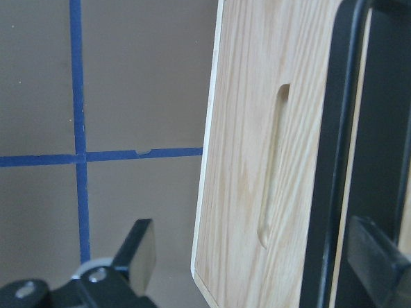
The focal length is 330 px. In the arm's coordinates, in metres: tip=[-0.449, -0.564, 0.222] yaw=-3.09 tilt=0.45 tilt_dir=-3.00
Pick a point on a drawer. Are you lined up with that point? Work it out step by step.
Drawer: at (240, 158)
Spot straight below the gripper: (155, 155)
Error right in the image ~ 0.055 m
Error up in the image ~ 0.008 m
Image right, in the arm's axes = (cos(yaw), sin(yaw)) = (cos(-3.09), sin(-3.09)) = (-0.999, -0.052)
Image up, in the arm's axes = (-sin(yaw), cos(yaw)) = (0.052, -0.999)
Move = error right * image right + error up * image up = 0.055 * (-0.999, -0.052) + 0.008 * (0.052, -0.999) = (-0.055, -0.011) m
Target = tip + move = (-0.449, -0.564) + (-0.055, -0.011) = (-0.504, -0.575) m
Distance to move = sqrt((-0.055)**2 + (-0.011)**2) = 0.056 m
Lined up (within 0.02 m)? 0.056 >= 0.02, so no
